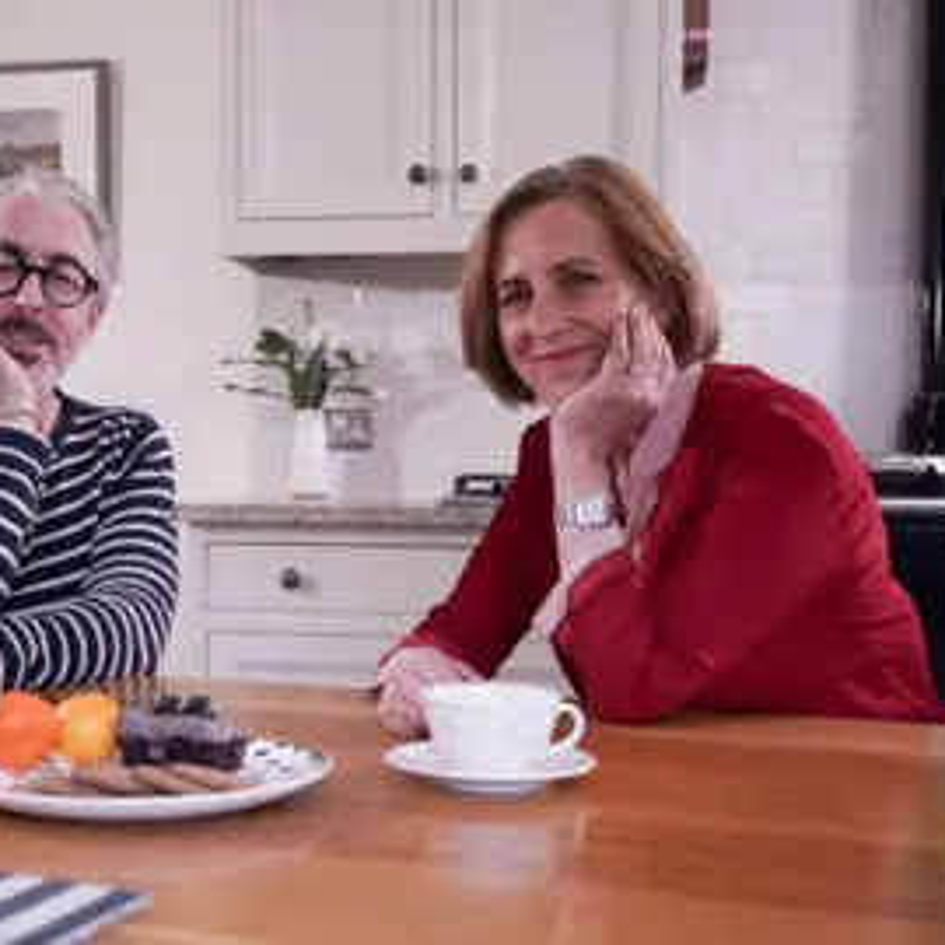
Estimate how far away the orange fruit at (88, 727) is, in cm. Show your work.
Edges: (88, 691), (88, 764)
Real span: about 4.2 cm
Apparent span = 764 - 691 = 73 px
Focal length: about 1630 px
Distance = focal length * real span / apparent span = 1630 * 4.2 / 73 = 93.8 cm
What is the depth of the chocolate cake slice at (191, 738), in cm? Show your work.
Edges: (117, 730), (249, 739)
Real span: about 7.5 cm
Apparent span = sqrt((249 - 117)^2 + (739 - 730)^2) = 132 px
Distance = focal length * real span / apparent span = 1630 * 7.5 / 132 = 92.6 cm
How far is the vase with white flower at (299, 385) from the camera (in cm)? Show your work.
Edges: (256, 338), (341, 485)
Real span: about 31.3 cm
Apparent span = sqrt((341 - 256)^2 + (485 - 338)^2) = 170 px
Distance = focal length * real span / apparent span = 1630 * 31.3 / 170 = 300.1 cm
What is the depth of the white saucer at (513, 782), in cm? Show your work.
Edges: (382, 759), (594, 769)
Real span: about 12.5 cm
Apparent span = sqrt((594 - 382)^2 + (769 - 759)^2) = 212 px
Distance = focal length * real span / apparent span = 1630 * 12.5 / 212 = 96.1 cm
